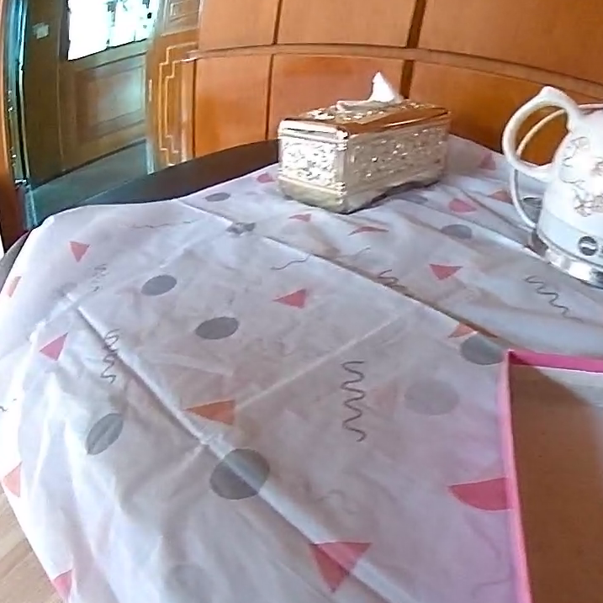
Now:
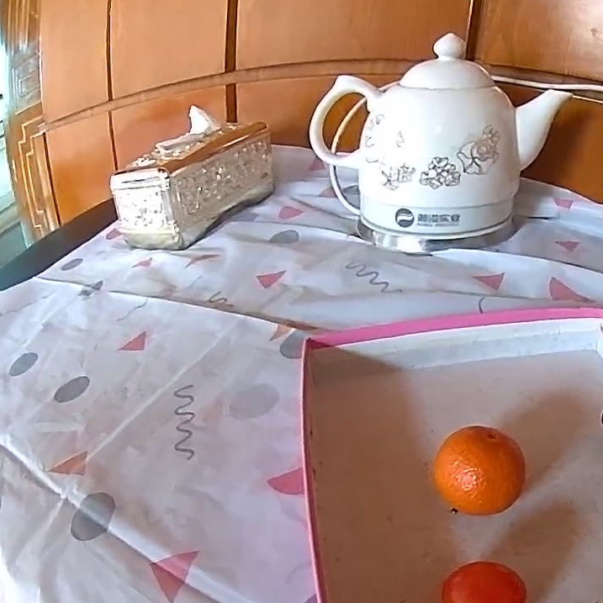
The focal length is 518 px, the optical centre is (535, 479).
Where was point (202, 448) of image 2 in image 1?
[374, 432]
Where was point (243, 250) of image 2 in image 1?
[414, 232]
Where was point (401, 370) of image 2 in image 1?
[589, 405]
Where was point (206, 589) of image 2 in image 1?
[376, 586]
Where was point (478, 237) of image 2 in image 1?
out of view
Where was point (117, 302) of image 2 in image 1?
[272, 249]
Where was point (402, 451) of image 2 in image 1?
[590, 488]
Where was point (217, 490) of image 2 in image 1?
[393, 482]
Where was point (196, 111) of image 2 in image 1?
[380, 79]
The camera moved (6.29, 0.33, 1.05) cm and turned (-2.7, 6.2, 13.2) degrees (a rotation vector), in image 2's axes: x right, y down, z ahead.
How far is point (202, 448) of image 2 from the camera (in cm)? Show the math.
Match in image 1: (374, 432)
Lens distortion: too large to triangulate
Depth ~ 22.9 cm
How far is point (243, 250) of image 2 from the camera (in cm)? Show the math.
Match in image 1: (414, 232)
Lens distortion: too large to triangulate
Depth ~ 38.0 cm
